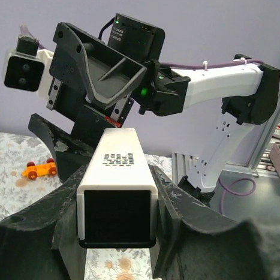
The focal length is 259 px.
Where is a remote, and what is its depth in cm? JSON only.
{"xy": [121, 166], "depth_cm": 11.4}
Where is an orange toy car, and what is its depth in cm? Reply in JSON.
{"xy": [40, 168], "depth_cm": 82.7}
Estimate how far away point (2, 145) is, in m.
0.950
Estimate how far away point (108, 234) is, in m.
0.092
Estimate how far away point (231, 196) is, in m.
0.830
